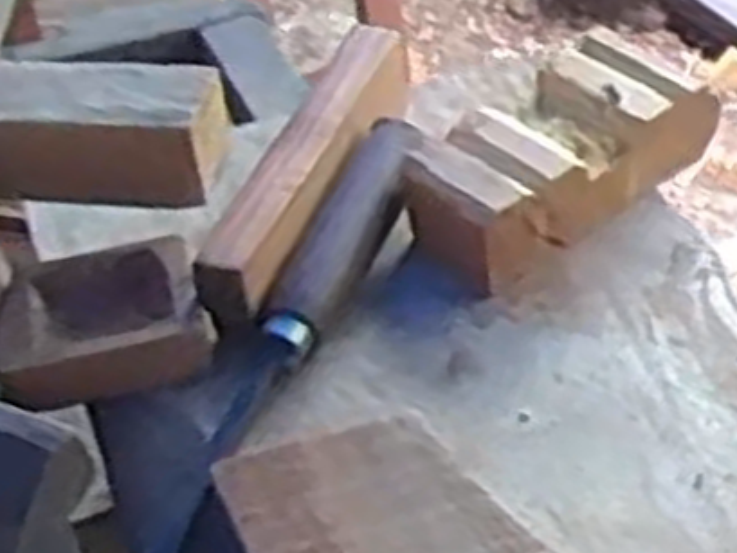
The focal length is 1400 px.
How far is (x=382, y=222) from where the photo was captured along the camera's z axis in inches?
24.97

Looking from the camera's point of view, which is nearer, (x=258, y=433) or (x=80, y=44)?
(x=258, y=433)

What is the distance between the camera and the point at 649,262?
63.1 centimetres

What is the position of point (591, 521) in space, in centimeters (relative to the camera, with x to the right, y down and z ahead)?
(8.5, 9.3, 52.7)

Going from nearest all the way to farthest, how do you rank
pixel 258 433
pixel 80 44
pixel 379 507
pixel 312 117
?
pixel 379 507
pixel 258 433
pixel 312 117
pixel 80 44

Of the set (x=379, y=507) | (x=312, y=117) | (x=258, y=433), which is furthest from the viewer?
(x=312, y=117)

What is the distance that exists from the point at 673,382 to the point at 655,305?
0.04m

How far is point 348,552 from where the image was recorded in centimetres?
50.3

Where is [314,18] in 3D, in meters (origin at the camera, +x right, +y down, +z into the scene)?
(-0.080, -0.390, 2.152)

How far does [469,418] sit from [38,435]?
0.18 m

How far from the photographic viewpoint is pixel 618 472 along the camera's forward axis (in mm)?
545

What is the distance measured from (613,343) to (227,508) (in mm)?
181

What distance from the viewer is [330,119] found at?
2.147 ft

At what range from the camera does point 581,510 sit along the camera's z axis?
53.2cm

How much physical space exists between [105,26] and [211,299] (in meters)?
0.30

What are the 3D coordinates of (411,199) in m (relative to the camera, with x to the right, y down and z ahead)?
(0.020, -0.036, 0.646)

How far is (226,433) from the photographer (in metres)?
0.57

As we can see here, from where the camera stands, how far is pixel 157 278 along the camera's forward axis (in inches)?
24.11

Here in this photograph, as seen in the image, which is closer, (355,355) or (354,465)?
(354,465)

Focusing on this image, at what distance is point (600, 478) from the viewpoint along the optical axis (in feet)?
1.78

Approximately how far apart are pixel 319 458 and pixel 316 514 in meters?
0.03

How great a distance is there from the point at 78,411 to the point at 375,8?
3.555ft
